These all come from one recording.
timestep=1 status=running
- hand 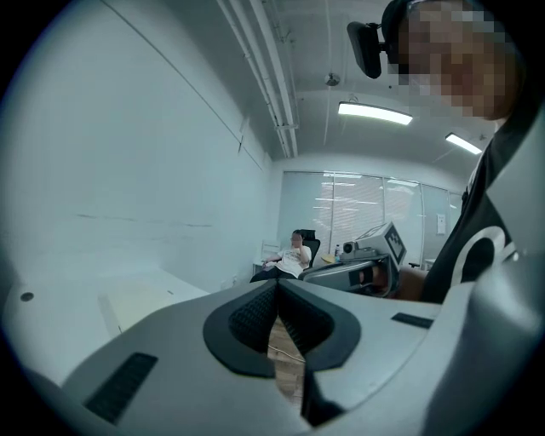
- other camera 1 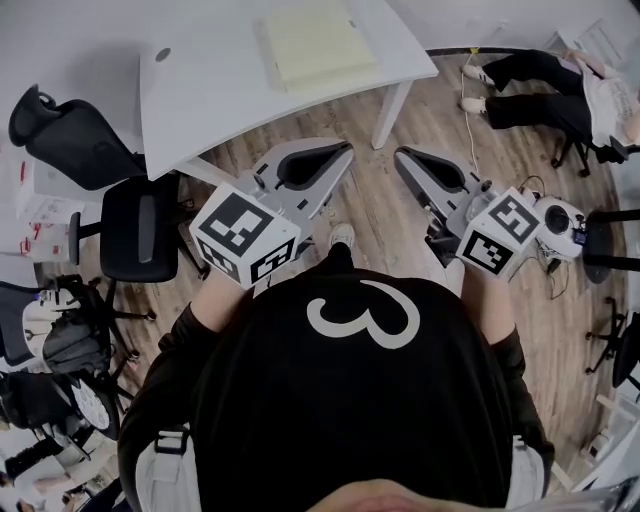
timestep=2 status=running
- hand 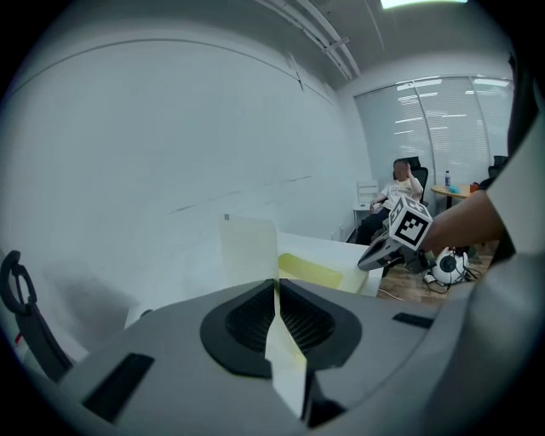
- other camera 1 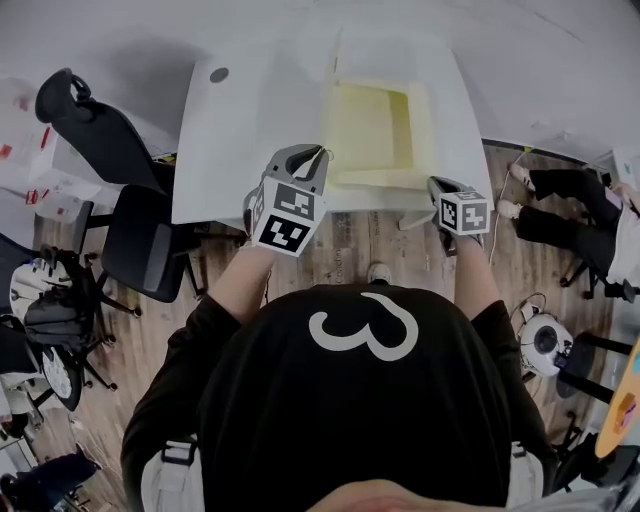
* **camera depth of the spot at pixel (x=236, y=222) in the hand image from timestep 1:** 1.61 metres
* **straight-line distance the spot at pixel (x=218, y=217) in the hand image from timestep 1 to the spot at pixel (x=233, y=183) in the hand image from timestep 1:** 0.47 metres
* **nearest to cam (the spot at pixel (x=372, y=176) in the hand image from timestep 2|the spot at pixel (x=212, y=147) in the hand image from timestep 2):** The spot at pixel (x=212, y=147) in the hand image from timestep 2
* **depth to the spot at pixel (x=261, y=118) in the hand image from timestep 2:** 0.72 metres
